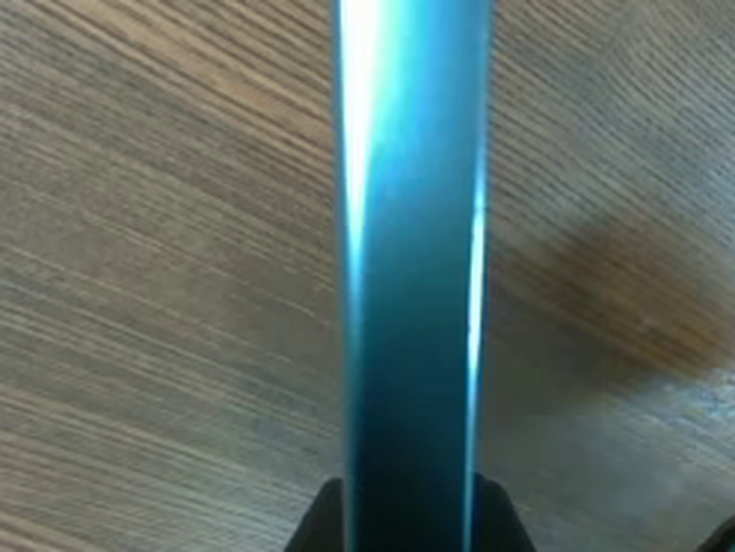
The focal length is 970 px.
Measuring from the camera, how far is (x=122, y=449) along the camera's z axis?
26.0cm

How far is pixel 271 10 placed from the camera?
0.218 meters

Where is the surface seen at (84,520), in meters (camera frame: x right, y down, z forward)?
(-0.075, 0.065, 0.267)

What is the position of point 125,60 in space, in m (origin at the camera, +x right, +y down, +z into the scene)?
(-0.054, -0.048, 0.215)

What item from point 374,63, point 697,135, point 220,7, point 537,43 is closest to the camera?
point 374,63

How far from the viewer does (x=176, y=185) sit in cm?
23.1

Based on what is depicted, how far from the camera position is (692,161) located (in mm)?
266

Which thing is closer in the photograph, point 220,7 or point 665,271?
point 220,7

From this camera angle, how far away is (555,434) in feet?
0.977

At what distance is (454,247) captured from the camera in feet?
0.203

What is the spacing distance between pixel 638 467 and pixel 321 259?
0.135 metres

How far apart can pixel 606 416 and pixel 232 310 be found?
125mm

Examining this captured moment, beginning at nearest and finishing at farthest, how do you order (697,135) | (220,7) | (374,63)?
(374,63), (220,7), (697,135)

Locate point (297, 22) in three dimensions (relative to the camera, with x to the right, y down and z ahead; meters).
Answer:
(-0.016, -0.059, 0.221)

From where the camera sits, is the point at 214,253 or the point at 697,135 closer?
the point at 214,253

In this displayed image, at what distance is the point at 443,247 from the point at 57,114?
175mm

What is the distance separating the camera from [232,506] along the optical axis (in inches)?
10.95

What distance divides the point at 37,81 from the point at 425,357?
0.567ft

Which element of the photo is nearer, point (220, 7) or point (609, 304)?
point (220, 7)

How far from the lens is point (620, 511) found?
0.320 m

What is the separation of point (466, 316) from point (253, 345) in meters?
0.197

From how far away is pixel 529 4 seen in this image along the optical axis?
23.3 cm
